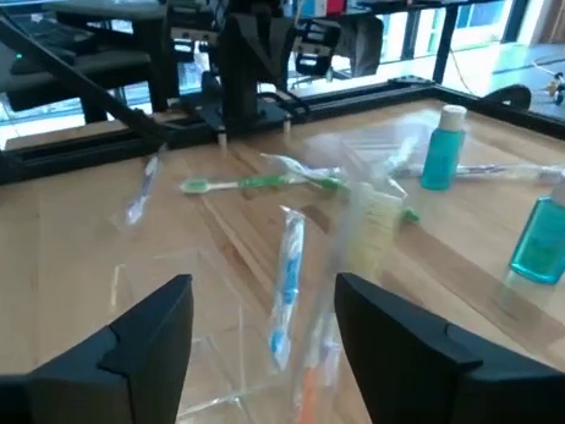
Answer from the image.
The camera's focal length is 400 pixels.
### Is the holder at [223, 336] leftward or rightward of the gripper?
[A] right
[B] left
[B] left

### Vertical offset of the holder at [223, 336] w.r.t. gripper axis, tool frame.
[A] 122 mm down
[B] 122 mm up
[A] 122 mm down

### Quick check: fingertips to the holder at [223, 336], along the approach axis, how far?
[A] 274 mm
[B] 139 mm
[B] 139 mm

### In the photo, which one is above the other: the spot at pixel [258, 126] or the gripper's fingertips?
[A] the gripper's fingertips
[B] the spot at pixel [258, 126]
[B] the spot at pixel [258, 126]

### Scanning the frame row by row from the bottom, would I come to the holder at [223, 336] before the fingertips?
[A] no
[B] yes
[B] yes

